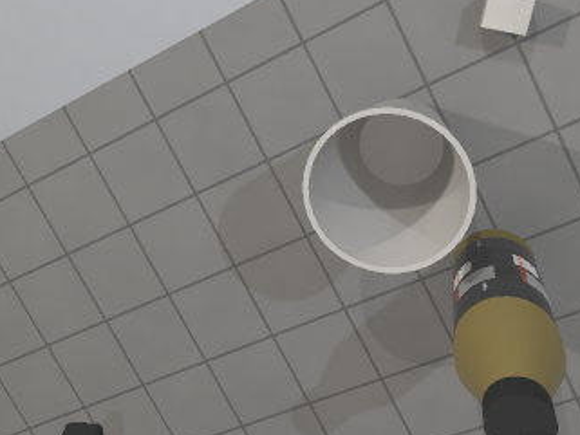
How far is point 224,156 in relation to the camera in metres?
0.445

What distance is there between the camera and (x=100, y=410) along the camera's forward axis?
0.543m

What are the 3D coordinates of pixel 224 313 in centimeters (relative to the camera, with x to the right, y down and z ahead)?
(-4.6, 6.8, 48.7)

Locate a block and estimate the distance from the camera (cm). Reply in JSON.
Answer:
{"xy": [506, 13], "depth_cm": 35.4}

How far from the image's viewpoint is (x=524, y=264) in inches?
14.71

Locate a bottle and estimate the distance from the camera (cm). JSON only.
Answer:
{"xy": [506, 336], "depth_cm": 30.5}

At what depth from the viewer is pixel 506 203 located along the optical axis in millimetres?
412

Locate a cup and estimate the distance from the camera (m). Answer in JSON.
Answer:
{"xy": [389, 188], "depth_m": 0.414}

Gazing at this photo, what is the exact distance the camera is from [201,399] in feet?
1.696

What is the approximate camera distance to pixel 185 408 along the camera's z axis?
1.716 feet

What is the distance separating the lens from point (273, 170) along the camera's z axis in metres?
0.441

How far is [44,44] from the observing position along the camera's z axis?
4.743ft

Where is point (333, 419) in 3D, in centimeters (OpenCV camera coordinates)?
(3.3, 14.6, 49.5)
